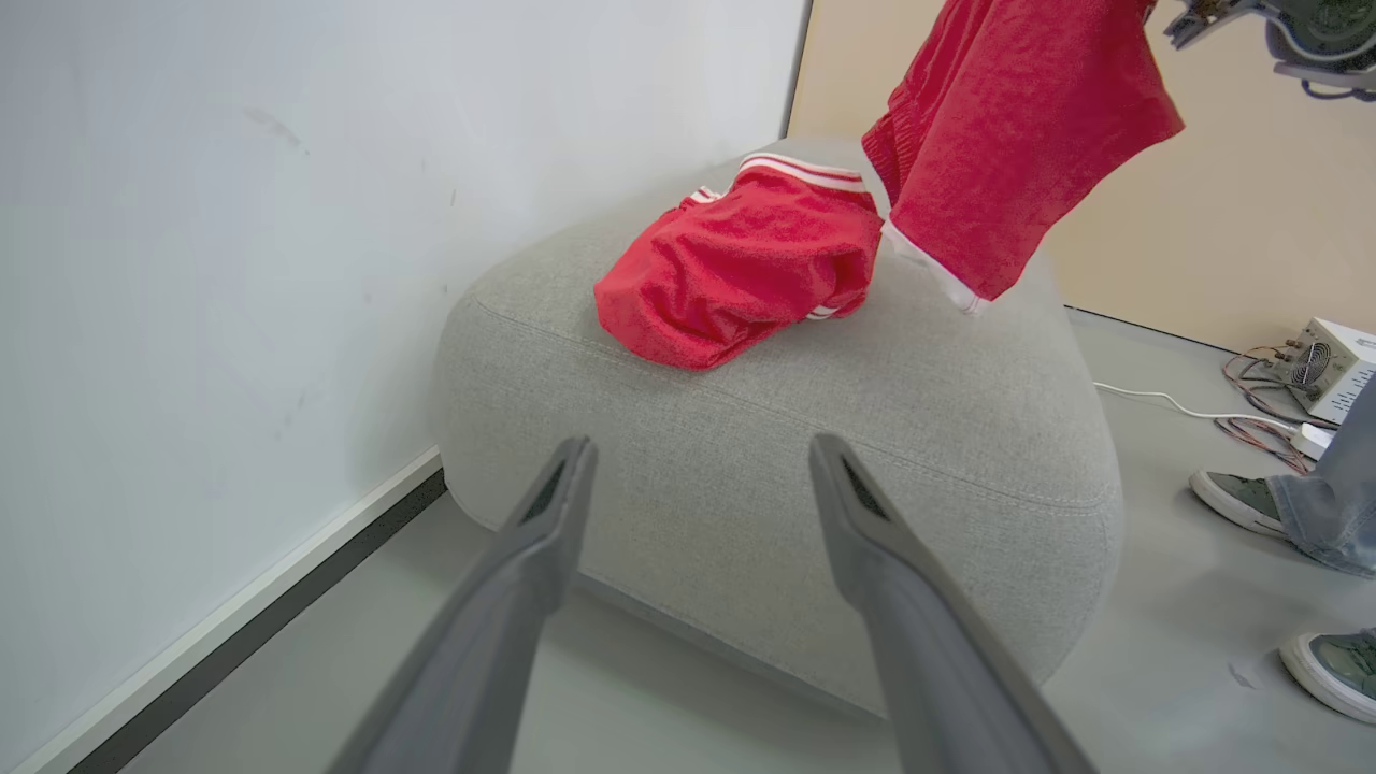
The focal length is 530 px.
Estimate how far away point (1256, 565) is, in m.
0.740
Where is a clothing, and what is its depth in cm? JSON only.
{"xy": [741, 270], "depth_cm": 34.3}
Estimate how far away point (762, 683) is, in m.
0.527
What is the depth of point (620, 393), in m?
0.382
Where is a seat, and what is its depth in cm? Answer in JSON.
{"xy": [775, 485], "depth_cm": 35.4}
